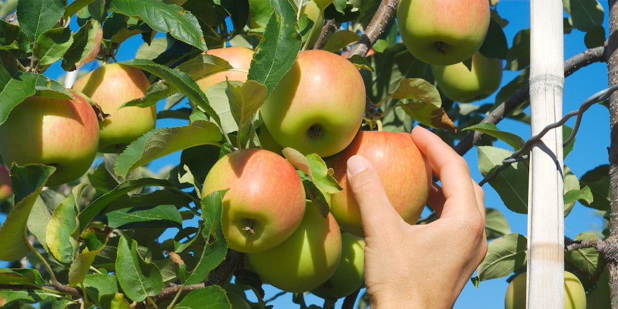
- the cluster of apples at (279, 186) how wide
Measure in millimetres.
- 170 mm
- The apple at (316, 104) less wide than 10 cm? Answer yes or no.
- yes
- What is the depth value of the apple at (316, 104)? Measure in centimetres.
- 71.2 cm
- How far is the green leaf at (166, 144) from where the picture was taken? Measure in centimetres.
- 68.1 cm
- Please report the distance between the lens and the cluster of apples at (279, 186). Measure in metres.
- 0.685 m
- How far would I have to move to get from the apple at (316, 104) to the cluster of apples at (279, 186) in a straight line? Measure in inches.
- 2.8 in
